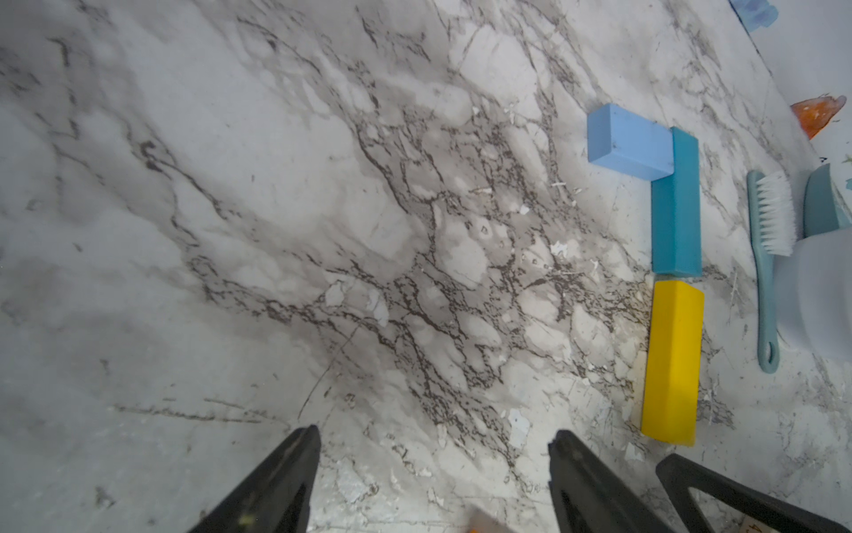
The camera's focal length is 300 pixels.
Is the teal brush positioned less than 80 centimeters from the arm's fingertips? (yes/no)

yes

